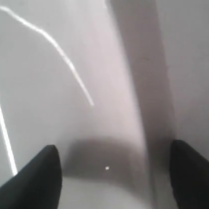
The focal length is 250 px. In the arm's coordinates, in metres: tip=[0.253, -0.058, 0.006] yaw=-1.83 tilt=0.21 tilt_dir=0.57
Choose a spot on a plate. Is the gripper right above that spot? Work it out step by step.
Plate: at (25, 76)
Where the gripper would land: (109, 175)
Gap right in the picture ≈ -0.041 m
Gap up in the picture ≈ 0.046 m
Picture right, in the arm's axes = (cos(yaw), sin(yaw)) = (cos(-1.83), sin(-1.83)) = (-0.256, -0.967)
Picture up, in the arm's axes = (-sin(yaw), cos(yaw)) = (0.967, -0.256)
Move = gap right · picture right + gap up · picture up = -0.041 · (-0.256, -0.967) + 0.046 · (0.967, -0.256) = (0.055, 0.028) m
Target = tip + move = (0.253, -0.058) + (0.055, 0.028) = (0.308, -0.030) m
Distance to move = √(0.055² + 0.028²) = 0.062 m
Lined up (within 0.02 m)? 0.062 ≥ 0.02, so no
